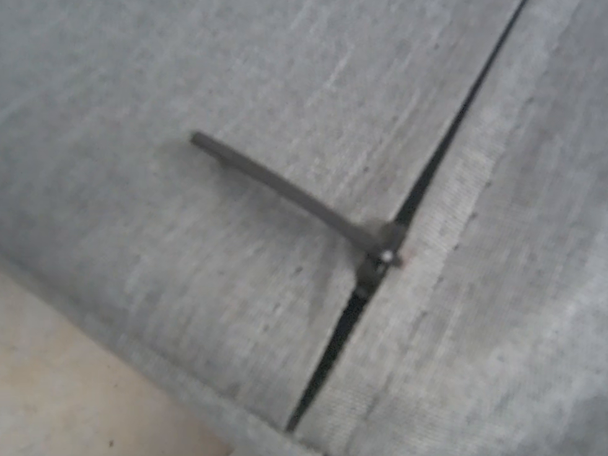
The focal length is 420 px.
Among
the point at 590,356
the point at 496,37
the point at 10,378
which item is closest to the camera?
the point at 590,356

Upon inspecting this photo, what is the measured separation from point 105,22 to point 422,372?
7.8cm

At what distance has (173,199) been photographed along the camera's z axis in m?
0.069

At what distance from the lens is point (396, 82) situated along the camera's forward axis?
0.076 m

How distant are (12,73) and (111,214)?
0.097 ft

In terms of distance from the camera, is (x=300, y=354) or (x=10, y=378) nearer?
(x=300, y=354)

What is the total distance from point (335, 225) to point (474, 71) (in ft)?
0.127

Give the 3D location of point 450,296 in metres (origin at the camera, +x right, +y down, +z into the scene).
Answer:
(0.022, 0.010, 0.061)

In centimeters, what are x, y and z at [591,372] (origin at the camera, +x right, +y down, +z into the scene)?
(4.2, 2.0, 5.6)

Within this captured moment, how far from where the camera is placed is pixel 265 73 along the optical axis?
7.7 centimetres

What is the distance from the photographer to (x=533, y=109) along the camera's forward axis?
0.073 meters

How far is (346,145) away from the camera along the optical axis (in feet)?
0.237

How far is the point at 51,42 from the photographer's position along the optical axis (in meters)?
0.079

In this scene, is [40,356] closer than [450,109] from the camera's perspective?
No

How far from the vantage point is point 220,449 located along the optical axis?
0.109 metres

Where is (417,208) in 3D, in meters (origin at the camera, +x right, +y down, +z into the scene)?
(0.019, -0.003, 0.067)

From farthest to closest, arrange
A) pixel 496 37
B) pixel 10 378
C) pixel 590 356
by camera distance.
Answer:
pixel 10 378, pixel 496 37, pixel 590 356

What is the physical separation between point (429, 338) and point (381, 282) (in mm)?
10

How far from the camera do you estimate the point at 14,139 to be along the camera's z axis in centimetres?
7.2

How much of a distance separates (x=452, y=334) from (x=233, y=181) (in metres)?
0.041

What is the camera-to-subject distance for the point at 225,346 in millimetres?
61
